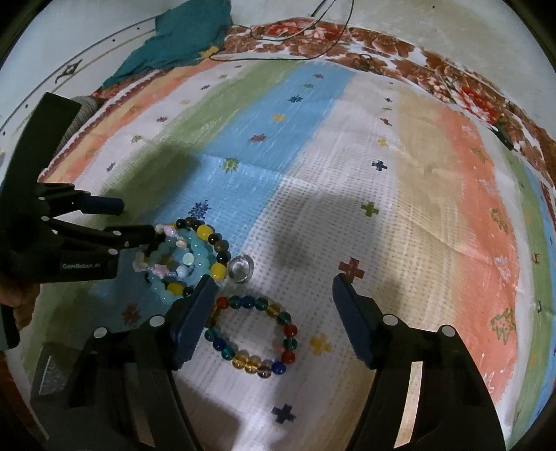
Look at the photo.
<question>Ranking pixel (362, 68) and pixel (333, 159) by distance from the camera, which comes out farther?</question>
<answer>Pixel (362, 68) lies farther out.</answer>
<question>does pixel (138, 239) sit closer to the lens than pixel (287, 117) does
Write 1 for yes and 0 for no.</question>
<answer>1</answer>
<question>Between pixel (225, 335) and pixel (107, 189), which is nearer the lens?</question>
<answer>Pixel (225, 335) is nearer the lens.</answer>
